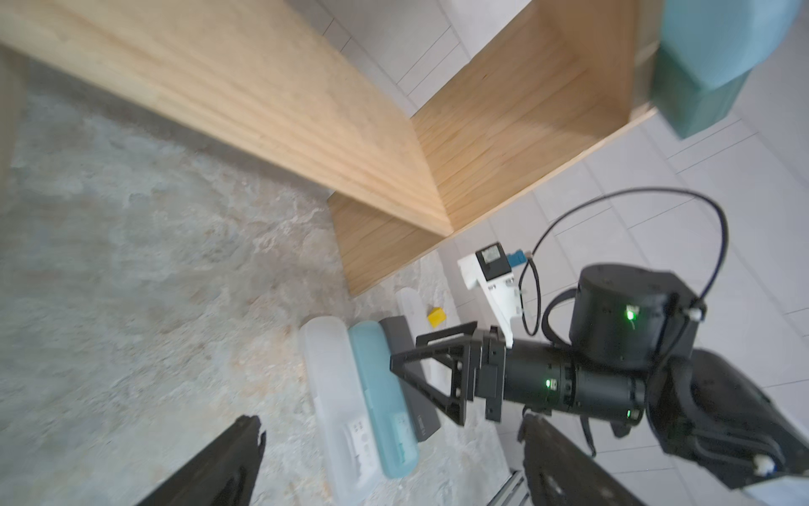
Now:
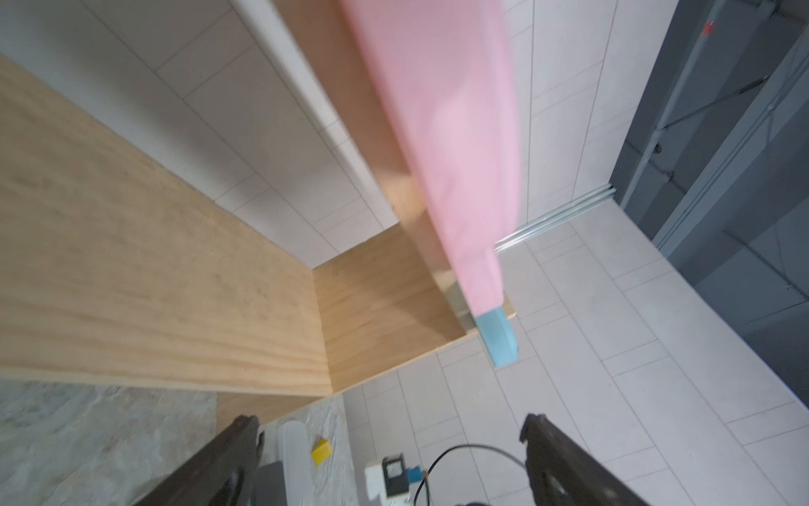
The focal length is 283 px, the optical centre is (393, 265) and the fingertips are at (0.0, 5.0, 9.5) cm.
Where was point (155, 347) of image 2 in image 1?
[299, 134]
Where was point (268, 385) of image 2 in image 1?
[399, 203]
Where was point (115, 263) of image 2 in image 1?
[245, 48]
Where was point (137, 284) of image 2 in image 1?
[268, 73]
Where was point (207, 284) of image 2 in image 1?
[325, 97]
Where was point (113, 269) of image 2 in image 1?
[246, 53]
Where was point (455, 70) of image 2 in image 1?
out of view
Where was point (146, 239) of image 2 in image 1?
[263, 37]
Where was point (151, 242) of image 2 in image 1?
[268, 41]
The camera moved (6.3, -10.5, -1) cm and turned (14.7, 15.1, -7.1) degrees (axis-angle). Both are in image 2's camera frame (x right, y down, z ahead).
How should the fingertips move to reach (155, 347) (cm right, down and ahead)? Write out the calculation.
Same point in image 1: (299, 134)
Lens distortion: small, but non-square pixels can throw off triangulation
Depth by eye ≈ 21.2 cm
Right of the camera ≈ -17.8 cm
Down from the camera ≈ 5.7 cm
From the fingertips = (right, down, depth) − fingertips = (-17.8, 5.7, 21.2) − (0.0, 5.0, 9.5) = (-17.8, 0.7, 11.7) cm
If I closed now, would that point be between the fingertips? no
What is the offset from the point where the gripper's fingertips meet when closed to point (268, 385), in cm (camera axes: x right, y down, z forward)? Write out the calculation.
Same point in image 1: (399, 203)
Lens distortion: small, but non-square pixels can throw off triangulation
Depth by eye ≈ 30.0 cm
Right of the camera ≈ -13.2 cm
Down from the camera ≈ 11.7 cm
From the fingertips = (right, down, depth) − fingertips = (-13.2, 11.7, 30.0) − (0.0, 5.0, 9.5) = (-13.2, 6.7, 20.5) cm
If I closed now, would that point be between the fingertips? no
